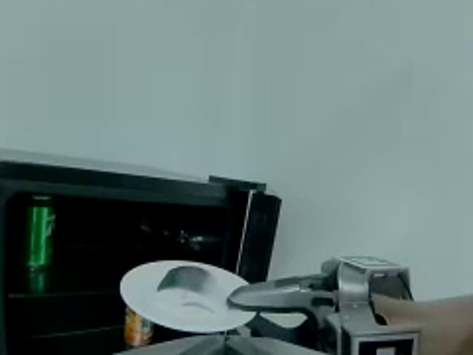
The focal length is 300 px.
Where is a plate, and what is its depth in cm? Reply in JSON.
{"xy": [184, 294], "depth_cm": 30.7}
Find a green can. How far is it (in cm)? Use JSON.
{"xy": [36, 231], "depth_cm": 40.8}
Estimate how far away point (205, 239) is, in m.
0.487
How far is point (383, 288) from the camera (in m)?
0.275
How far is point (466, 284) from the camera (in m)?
0.541
